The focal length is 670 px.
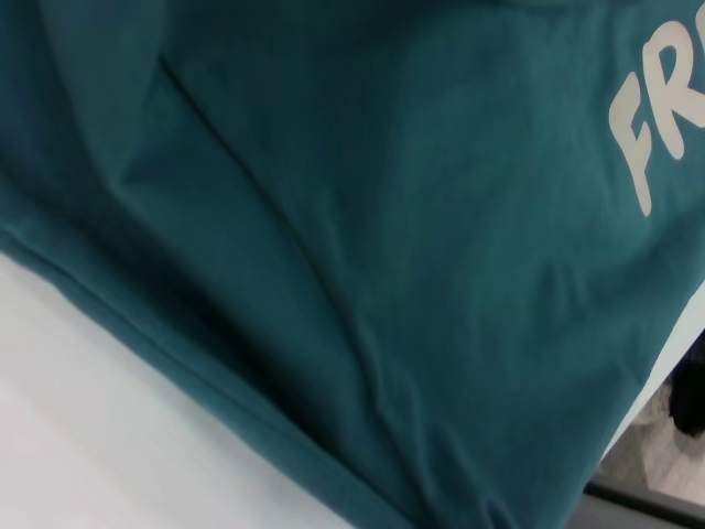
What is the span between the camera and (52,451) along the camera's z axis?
0.17 metres
